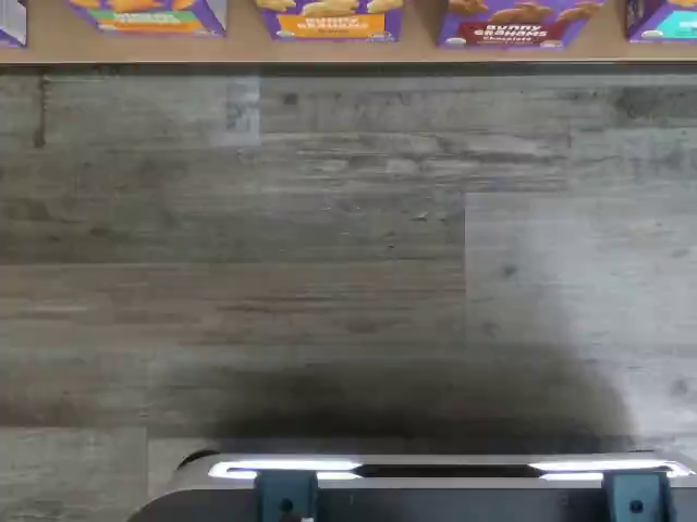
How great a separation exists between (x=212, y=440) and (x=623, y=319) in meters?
0.516

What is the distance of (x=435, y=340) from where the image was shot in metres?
0.794

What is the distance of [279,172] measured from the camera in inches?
31.38

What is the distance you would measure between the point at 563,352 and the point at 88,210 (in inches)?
23.61

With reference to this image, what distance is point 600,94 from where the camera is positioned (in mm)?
788

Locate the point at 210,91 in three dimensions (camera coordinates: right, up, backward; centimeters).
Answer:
(-17.8, 21.9, -79.9)

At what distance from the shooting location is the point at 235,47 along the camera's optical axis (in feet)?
2.392

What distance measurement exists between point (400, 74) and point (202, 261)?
1.083ft

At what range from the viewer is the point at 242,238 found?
2.620 feet

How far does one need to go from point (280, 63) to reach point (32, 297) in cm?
41.2

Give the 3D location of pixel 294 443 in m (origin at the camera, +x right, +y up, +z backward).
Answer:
(-0.077, -0.207, -0.798)

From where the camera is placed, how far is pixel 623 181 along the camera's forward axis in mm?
788

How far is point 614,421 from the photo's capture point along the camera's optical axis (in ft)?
2.598

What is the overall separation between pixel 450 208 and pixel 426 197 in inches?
1.25

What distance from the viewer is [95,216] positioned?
2.633 feet

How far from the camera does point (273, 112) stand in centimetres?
79.7

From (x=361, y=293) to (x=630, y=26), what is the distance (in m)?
0.412

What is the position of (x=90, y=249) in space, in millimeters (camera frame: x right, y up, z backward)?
(-325, 28, -803)
